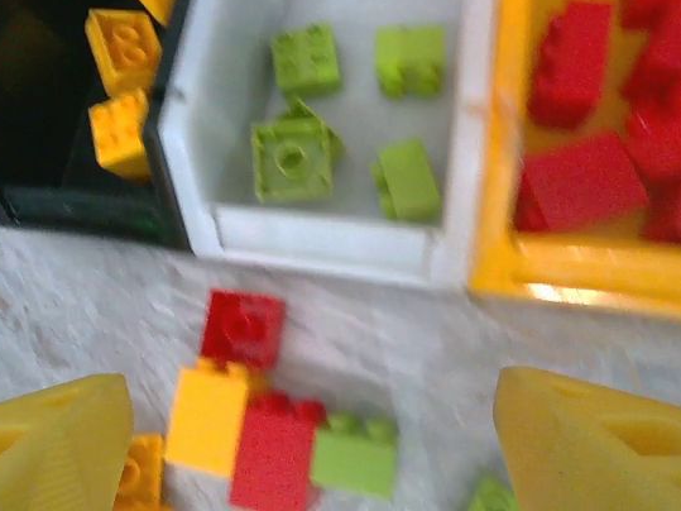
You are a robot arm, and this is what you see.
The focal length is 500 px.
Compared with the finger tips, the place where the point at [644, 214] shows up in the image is higher.
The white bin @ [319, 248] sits 116 mm from the gripper's fingertips.
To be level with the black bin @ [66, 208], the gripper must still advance 152 mm.
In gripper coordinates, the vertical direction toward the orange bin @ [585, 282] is down.
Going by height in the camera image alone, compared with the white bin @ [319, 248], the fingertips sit lower.
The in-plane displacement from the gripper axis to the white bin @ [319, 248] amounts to 4 mm right and 32 mm down.
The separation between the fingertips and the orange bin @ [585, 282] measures 132 mm.
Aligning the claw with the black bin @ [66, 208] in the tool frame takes 120 mm left and 32 mm down.
